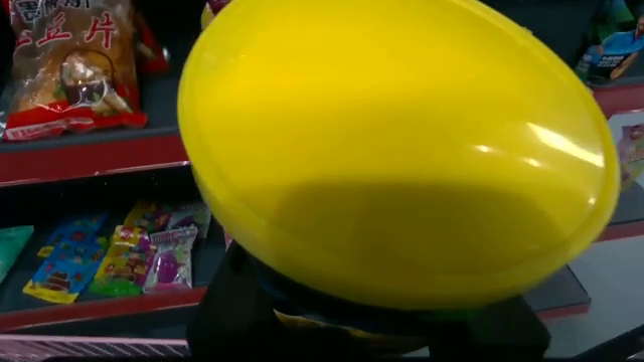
**Depth of the point at (1, 281) from the viewer? Roughly is fine. Answer in a sentence.**
In this image, the depth of the point at (1, 281) is roughly 702 mm.

**Depth estimate for the point at (23, 27), please. Roughly is fine. Answer in a sentence.**
The point at (23, 27) appears at a camera distance of 415 mm.

**Estimate the distance from the camera to the point at (137, 126). Roughly is fine. Answer in a sentence.**
The range from the camera to the point at (137, 126) is 406 mm.

**Of the two, the point at (139, 76) and the point at (77, 287), which is closest to the camera? Answer in a sentence.**
Looking at the point at (139, 76) and the point at (77, 287), the camera sits closer to the point at (139, 76).

**Distance of the point at (139, 76) relative to the point at (1, 281)? Roughly is fine. Answer in a sentence.**
Taking depth into account, the point at (1, 281) and the point at (139, 76) are 589 mm apart.

**What distance is the point at (163, 322) from the camera at? Roughly is fine. Answer in a sentence.**
Measured from the camera, the point at (163, 322) is 710 mm away.

